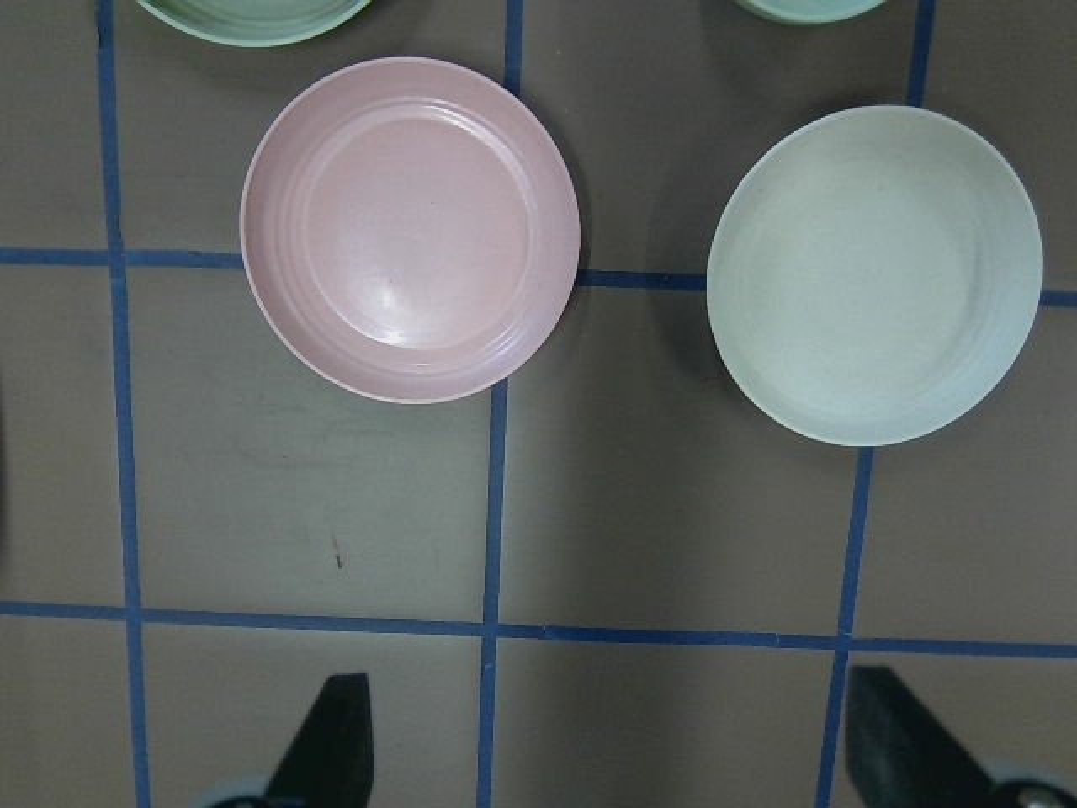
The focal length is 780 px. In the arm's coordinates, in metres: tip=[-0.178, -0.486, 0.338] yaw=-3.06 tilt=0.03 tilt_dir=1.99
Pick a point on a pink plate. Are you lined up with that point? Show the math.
Pink plate: at (409, 217)
Spot straight below the gripper: (561, 421)
Offset right in the image ≈ -0.091 m
Offset up in the image ≈ 0.130 m
Image right, in the arm's axes = (cos(yaw), sin(yaw)) = (cos(-3.06), sin(-3.06)) = (-0.997, -0.082)
Image up, in the arm's axes = (-sin(yaw), cos(yaw)) = (0.082, -0.997)
Move = offset right * image right + offset up * image up = -0.091 * (-0.997, -0.082) + 0.130 * (0.082, -0.997) = (0.101, -0.122) m
Target = tip + move = (-0.178, -0.486) + (0.101, -0.122) = (-0.077, -0.608) m
Distance to move = sqrt(0.101^2 + (-0.122)^2) = 0.158 m
Lined up (within 0.02 m)? 0.158 >= 0.02, so no
